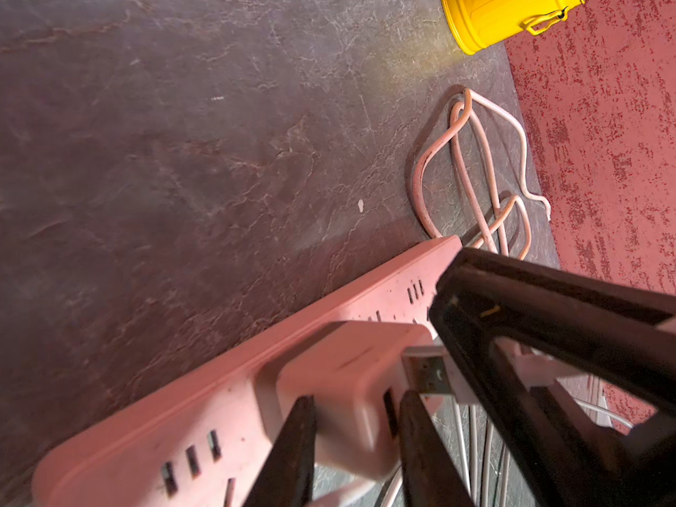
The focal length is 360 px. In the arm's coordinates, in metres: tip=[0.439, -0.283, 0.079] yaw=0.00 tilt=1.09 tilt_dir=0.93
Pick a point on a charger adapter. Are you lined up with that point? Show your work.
Charger adapter: pixel (336, 371)
Going straight down, the gripper lands at: (357, 410)
Gap right in the image ~ -0.004 m
Gap up in the image ~ 0.009 m
Image right, in the arm's axes = (cos(yaw), sin(yaw)) = (cos(0.00), sin(0.00)) = (1.000, 0.000)
Image up, in the arm's axes = (-sin(yaw), cos(yaw)) = (0.000, 1.000)
Move = gap right * image right + gap up * image up = -0.004 * (1.000, 0.000) + 0.009 * (0.000, 1.000) = (-0.004, 0.009) m
Target = tip + move = (0.439, -0.283) + (-0.004, 0.009) = (0.435, -0.274) m
Length of the move = sqrt((-0.004)**2 + 0.009**2) = 0.010 m
Lined up (within 0.02 m)? 0.010 < 0.02, so yes
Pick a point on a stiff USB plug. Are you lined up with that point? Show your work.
Stiff USB plug: pixel (425, 373)
Going straight down, the gripper lands at: (357, 410)
Gap right in the image ~ 0.013 m
Gap up in the image ~ 0.009 m
Image right, in the arm's axes = (cos(yaw), sin(yaw)) = (cos(0.00), sin(0.00)) = (1.000, 0.000)
Image up, in the arm's axes = (-sin(yaw), cos(yaw)) = (0.000, 1.000)
Move = gap right * image right + gap up * image up = 0.013 * (1.000, 0.000) + 0.009 * (0.000, 1.000) = (0.013, 0.009) m
Target = tip + move = (0.439, -0.283) + (0.013, 0.009) = (0.452, -0.274) m
Length of the move = sqrt(0.013**2 + 0.009**2) = 0.016 m
Lined up (within 0.02 m)? 0.016 < 0.02, so yes
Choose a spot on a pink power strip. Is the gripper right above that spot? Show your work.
Pink power strip: pixel (182, 416)
Going straight down, the gripper lands at: (357, 410)
Gap right in the image ~ -0.029 m
Gap up in the image ~ -0.002 m
Image right, in the arm's axes = (cos(yaw), sin(yaw)) = (cos(0.00), sin(0.00)) = (1.000, 0.000)
Image up, in the arm's axes = (-sin(yaw), cos(yaw)) = (0.000, 1.000)
Move = gap right * image right + gap up * image up = -0.029 * (1.000, 0.000) + (-0.002) * (0.000, 1.000) = (-0.029, -0.002) m
Target = tip + move = (0.439, -0.283) + (-0.029, -0.002) = (0.410, -0.285) m
Length of the move = sqrt((-0.029)**2 + (-0.002)**2) = 0.029 m
Lined up (within 0.02 m)? 0.029 >= 0.02, so no
